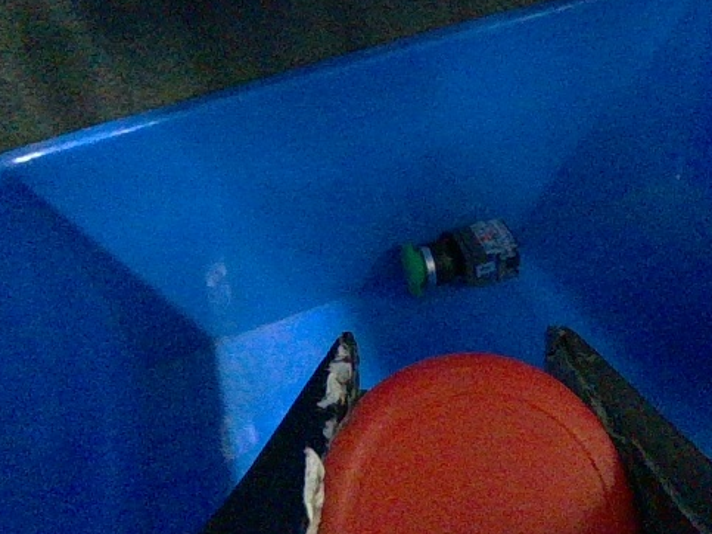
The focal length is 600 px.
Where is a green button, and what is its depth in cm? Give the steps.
Location: (459, 258)
Edge pixels: (406, 271), (516, 244)
Apparent size = √((516 - 406)² + (271 - 244)²) = 113 px
Actual size ≈ 7.4 cm
Depth = focal length · actual size / apparent size = 600 · 7.4 / 113 = 39.3 cm
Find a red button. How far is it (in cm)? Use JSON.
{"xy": [476, 463], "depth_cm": 6.9}
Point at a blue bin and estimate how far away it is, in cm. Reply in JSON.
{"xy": [139, 219], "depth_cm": 32.3}
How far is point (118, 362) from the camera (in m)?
0.346
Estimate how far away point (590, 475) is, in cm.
6.9
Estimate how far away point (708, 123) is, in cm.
41.8
